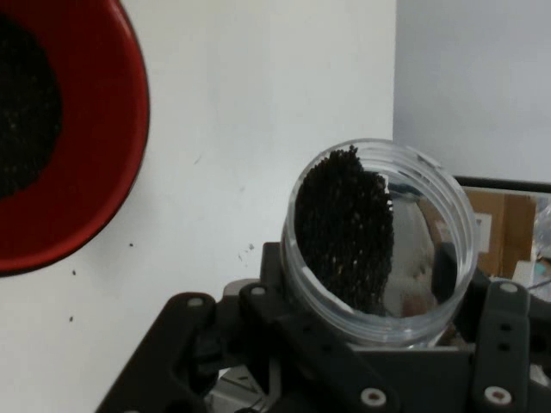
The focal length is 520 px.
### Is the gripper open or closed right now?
Open, around a container

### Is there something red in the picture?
Yes, there is.

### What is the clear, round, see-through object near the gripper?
A clear plastic jar

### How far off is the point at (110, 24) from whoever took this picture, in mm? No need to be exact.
About 269 millimetres.

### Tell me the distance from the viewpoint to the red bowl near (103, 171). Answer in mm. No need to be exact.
About 286 millimetres.

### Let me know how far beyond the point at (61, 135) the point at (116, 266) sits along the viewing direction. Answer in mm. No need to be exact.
About 71 millimetres.

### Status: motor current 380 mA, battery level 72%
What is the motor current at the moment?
The motor current is 380 mA.

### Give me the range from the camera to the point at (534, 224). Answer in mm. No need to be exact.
About 1243 millimetres.

